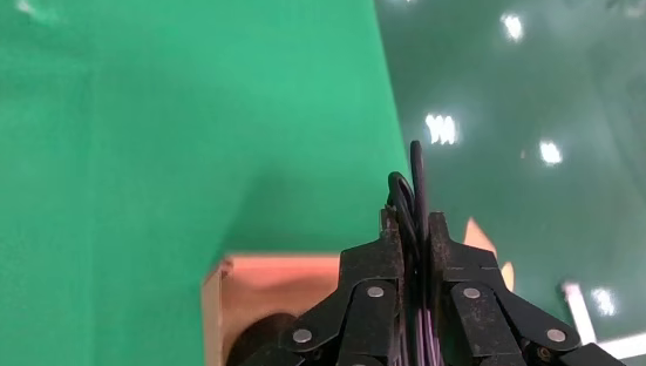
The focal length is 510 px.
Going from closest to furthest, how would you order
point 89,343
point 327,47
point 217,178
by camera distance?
point 89,343
point 217,178
point 327,47

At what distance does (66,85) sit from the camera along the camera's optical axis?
365 mm

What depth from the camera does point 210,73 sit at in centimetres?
43.3

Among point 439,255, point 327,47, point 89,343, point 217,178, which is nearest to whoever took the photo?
point 439,255

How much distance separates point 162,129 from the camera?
0.386m

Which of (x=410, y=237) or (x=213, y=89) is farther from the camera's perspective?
(x=213, y=89)

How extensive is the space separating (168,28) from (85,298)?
228mm

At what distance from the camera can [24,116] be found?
341mm

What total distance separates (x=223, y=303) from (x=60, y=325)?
0.088 metres

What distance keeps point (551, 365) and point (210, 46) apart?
409 millimetres

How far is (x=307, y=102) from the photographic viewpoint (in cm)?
47.5

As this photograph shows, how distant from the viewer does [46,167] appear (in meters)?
0.333

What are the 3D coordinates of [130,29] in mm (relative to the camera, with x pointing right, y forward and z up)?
(-144, 413, 115)

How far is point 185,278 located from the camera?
0.343 meters

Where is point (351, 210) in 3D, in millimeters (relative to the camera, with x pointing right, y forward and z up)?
(25, 444, -24)

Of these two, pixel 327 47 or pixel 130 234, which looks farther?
pixel 327 47

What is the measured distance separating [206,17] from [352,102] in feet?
0.491

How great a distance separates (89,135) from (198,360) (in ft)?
0.538

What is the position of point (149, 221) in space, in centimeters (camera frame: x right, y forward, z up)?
(-11.3, 34.9, -2.6)

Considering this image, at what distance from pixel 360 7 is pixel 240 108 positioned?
234 millimetres

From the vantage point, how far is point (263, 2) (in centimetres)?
50.6

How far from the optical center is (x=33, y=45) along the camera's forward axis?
367 mm

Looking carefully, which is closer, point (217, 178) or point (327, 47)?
point (217, 178)
